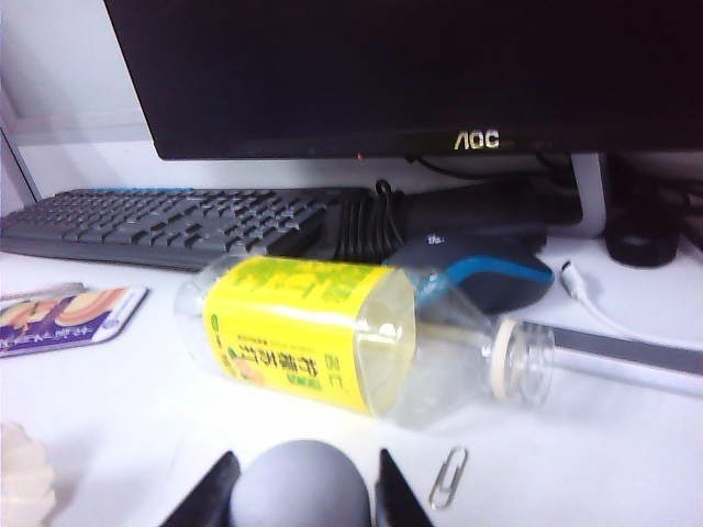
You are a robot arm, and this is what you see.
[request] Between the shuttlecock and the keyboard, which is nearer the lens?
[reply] The shuttlecock
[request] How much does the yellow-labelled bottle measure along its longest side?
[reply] 7 in
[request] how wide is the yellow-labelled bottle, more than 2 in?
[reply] Yep
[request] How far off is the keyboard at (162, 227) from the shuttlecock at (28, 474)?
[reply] 10 in
